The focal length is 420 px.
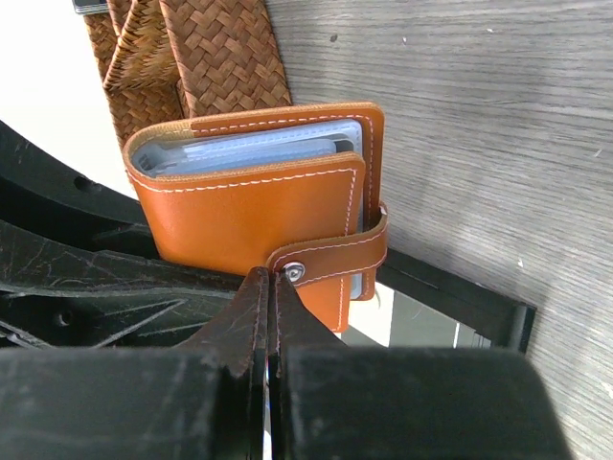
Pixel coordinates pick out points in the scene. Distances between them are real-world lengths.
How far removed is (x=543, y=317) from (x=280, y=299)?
0.142 meters

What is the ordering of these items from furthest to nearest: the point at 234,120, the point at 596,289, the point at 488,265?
the point at 488,265 > the point at 596,289 > the point at 234,120

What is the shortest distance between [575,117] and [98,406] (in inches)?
7.31

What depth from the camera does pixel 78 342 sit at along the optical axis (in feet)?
0.496

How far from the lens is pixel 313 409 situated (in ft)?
0.105

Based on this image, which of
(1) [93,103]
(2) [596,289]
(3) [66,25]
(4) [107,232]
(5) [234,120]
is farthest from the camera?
(1) [93,103]

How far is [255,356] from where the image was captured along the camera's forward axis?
7.3 cm

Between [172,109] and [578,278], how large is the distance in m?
0.392

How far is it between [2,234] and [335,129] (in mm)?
106

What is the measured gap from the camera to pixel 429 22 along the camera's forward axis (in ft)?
0.652

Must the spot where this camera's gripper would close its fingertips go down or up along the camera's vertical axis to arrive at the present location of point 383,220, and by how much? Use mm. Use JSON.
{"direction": "up", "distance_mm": 20}

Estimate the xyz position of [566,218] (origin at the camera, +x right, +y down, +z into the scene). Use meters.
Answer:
(0.105, -0.004, 0.175)

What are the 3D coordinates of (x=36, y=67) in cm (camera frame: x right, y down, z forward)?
(-39.7, -23.9, 57.9)

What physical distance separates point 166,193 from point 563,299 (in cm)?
16.8

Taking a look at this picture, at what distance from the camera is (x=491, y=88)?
0.605ft

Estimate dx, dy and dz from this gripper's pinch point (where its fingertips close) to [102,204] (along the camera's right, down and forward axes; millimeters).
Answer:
(-63, -27, 0)

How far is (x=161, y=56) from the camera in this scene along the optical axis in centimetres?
36.2

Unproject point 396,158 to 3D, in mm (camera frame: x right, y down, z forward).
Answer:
(49, -40, 234)

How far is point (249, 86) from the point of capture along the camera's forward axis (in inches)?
10.68

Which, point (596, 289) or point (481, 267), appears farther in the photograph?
point (481, 267)

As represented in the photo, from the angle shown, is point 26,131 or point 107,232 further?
point 26,131

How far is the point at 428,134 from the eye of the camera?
215mm

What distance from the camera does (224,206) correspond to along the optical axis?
0.414 ft

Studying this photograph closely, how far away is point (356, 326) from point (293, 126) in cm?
14.7

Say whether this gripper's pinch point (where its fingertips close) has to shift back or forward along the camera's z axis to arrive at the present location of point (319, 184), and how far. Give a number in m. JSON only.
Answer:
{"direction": "back", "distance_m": 0.027}

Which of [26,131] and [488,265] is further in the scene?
[26,131]

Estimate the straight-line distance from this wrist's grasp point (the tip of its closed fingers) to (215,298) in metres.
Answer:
0.023
